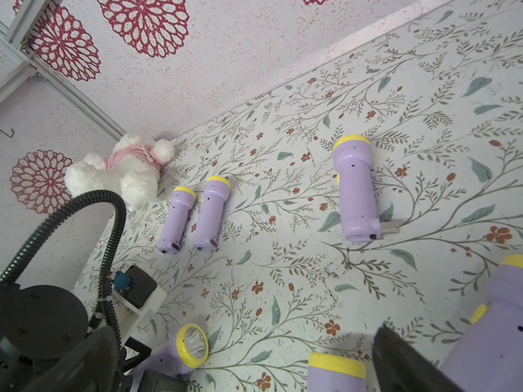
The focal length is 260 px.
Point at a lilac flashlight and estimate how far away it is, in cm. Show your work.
Position in the image: (184, 196)
Opposite edges: (166, 253), (187, 187)
Size in pixels = sqrt((187 - 166)^2 + (253 - 187)^2) = 69 px
Physical size: about 12.3 cm
Depth = focal length * physical size / size in pixels = 260 * 12.3 / 69 = 46.3 cm
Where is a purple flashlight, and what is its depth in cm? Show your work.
Position in the image: (218, 185)
Opposite edges: (204, 250), (220, 176)
Size in pixels = sqrt((220 - 204)^2 + (250 - 176)^2) = 76 px
Physical size: about 12.4 cm
Depth = focal length * physical size / size in pixels = 260 * 12.4 / 76 = 42.4 cm
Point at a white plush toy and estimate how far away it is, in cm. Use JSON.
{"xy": [108, 175], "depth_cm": 58.5}
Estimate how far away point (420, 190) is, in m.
0.284
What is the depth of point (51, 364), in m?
0.163
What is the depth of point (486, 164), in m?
0.261
